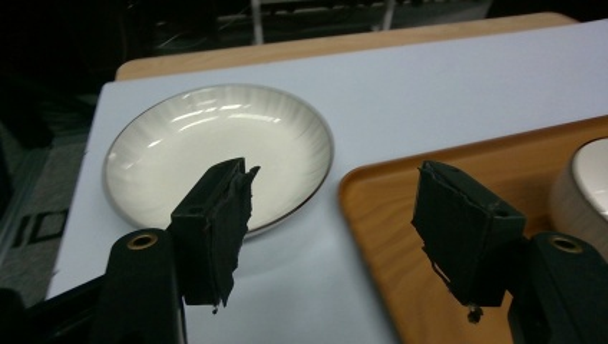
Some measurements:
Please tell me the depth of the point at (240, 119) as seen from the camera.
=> 31.0cm.
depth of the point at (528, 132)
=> 30.3cm.
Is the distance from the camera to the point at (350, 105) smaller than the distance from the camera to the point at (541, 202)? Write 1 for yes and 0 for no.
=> 0
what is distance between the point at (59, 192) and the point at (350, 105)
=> 113.0cm.
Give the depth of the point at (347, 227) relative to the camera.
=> 23.9cm.
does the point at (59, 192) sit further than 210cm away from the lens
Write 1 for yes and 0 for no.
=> 0
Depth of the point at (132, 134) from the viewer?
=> 26.9cm.
